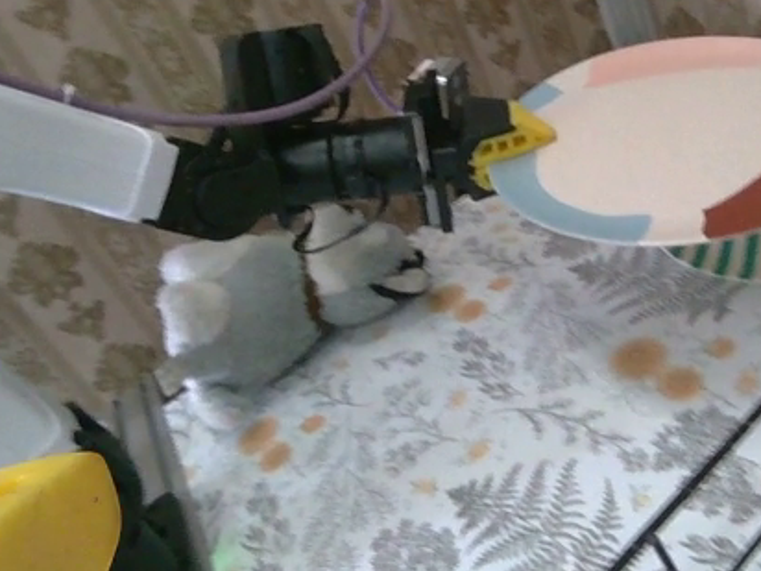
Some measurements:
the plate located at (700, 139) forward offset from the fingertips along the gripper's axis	37 centimetres
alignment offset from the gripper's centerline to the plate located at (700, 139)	right 15 centimetres, down 8 centimetres
